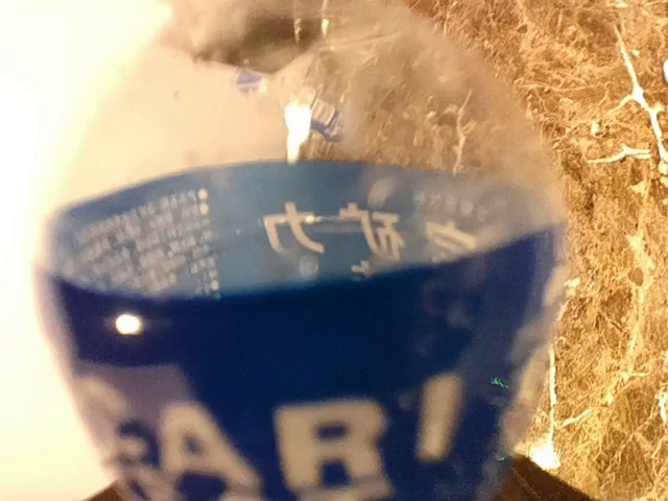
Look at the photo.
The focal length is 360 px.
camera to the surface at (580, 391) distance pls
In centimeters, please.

Around 26 centimeters

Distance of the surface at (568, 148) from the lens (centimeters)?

Around 30 centimeters

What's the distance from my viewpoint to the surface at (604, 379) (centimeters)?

Around 24 centimeters

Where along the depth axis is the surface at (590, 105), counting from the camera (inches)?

Around 11 inches

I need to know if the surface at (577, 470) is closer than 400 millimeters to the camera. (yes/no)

Yes

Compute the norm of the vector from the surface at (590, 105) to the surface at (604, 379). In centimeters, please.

Around 28 centimeters

